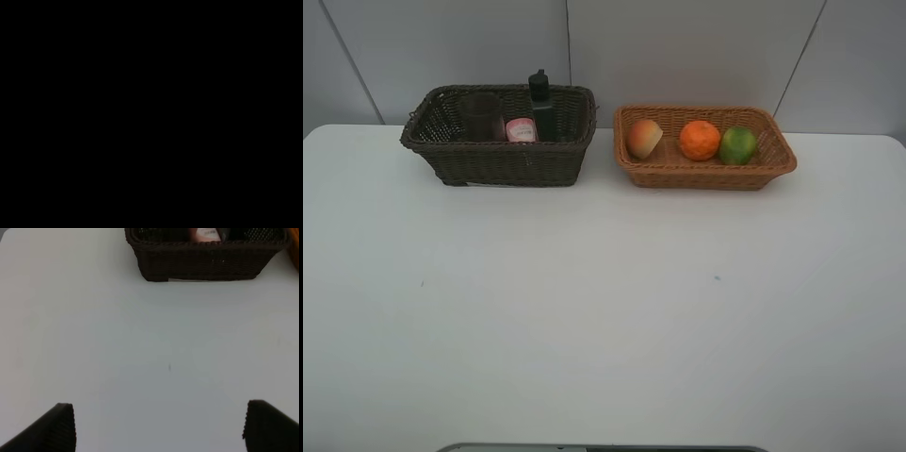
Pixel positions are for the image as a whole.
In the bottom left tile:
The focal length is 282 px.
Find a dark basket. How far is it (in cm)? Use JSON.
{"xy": [205, 260], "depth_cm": 52.4}
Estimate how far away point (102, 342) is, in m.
0.48
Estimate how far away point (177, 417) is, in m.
0.42
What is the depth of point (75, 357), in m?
0.46
